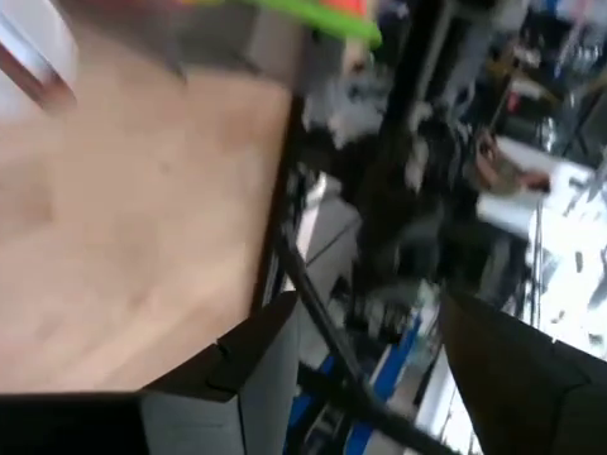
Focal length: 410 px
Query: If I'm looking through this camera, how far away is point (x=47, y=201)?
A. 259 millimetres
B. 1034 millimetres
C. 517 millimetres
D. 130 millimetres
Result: A
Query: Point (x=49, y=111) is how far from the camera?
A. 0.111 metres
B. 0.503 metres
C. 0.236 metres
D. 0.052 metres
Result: C
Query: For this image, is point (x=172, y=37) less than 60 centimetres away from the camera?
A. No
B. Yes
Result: B
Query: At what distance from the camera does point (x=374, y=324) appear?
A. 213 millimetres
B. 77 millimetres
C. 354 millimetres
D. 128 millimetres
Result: C
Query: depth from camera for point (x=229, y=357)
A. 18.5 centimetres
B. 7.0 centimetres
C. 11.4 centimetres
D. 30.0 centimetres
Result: B
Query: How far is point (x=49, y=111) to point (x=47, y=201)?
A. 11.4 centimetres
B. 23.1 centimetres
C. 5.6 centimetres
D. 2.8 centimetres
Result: C
